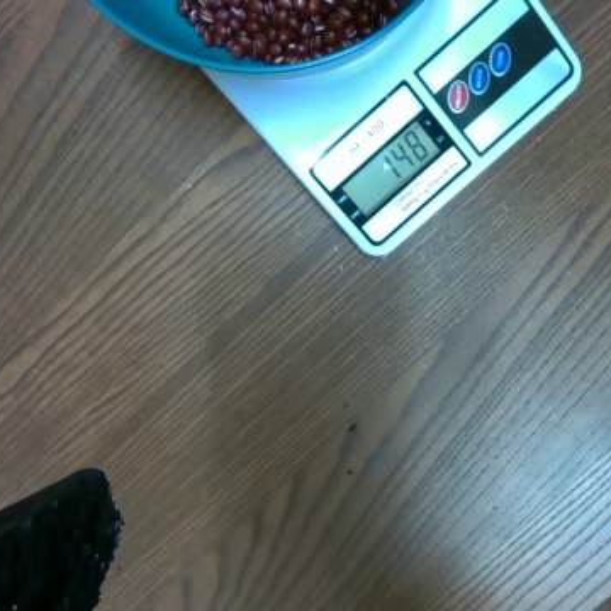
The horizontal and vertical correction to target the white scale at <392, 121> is 0 centimetres right and 3 centimetres up.
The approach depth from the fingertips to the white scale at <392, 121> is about 23 centimetres.
